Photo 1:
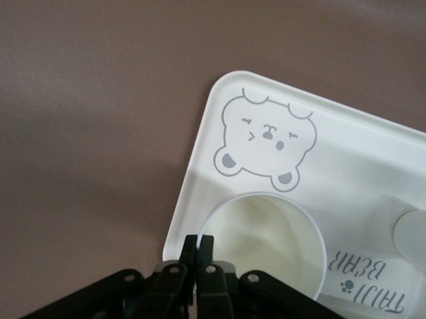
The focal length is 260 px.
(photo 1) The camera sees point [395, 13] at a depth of 275 mm.
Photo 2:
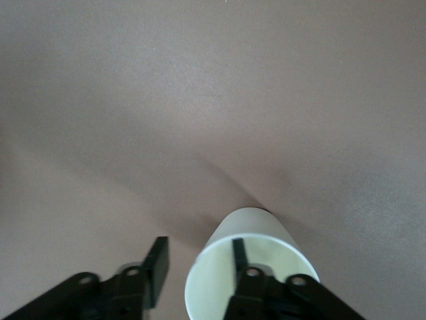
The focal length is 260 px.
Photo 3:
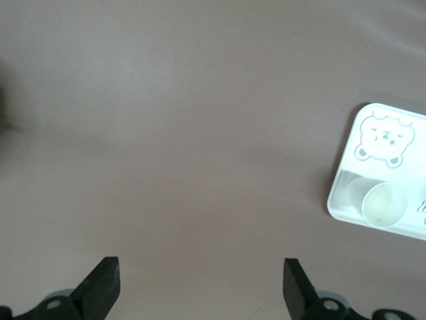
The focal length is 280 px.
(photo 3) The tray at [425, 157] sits 504 mm from the camera.
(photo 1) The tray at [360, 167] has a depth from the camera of 279 mm.
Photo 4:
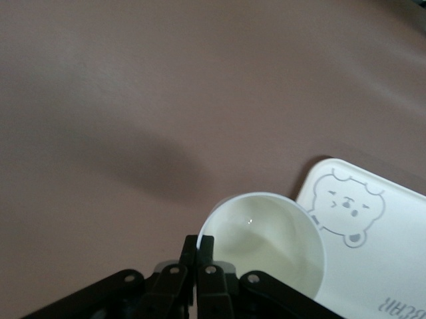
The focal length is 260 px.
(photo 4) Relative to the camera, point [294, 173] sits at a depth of 343 mm.
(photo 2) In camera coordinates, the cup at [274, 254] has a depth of 229 mm.
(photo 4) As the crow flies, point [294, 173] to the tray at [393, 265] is 193 mm.
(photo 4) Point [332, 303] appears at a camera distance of 360 mm.
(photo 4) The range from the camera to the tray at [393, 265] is 356 mm.
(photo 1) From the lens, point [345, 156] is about 276 mm away.
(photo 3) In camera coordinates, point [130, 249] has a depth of 548 mm.
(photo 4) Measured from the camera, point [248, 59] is 328 mm away.
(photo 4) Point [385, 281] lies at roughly 359 mm from the camera.
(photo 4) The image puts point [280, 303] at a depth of 96 mm.
